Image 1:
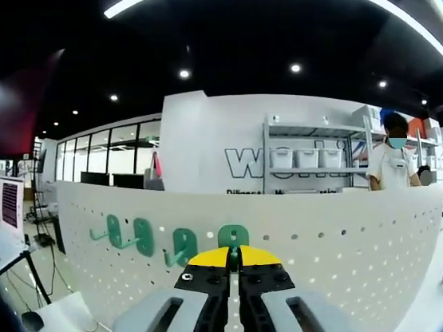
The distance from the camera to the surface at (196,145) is 253.0 cm.
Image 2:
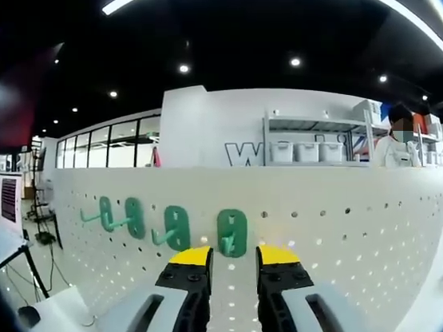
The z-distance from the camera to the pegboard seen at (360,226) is 10.9 cm.
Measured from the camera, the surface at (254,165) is 251.4 cm away.
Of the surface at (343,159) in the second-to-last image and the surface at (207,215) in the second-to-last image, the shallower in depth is the surface at (207,215) in the second-to-last image.
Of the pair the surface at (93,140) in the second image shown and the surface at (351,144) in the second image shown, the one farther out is the surface at (93,140) in the second image shown.
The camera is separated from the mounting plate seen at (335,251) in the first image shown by 12.0 cm.
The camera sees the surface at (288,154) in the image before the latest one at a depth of 191.5 cm.
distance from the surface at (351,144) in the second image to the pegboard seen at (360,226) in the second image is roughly 289.5 cm
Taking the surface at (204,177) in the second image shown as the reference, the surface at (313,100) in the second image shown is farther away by 225.4 cm.
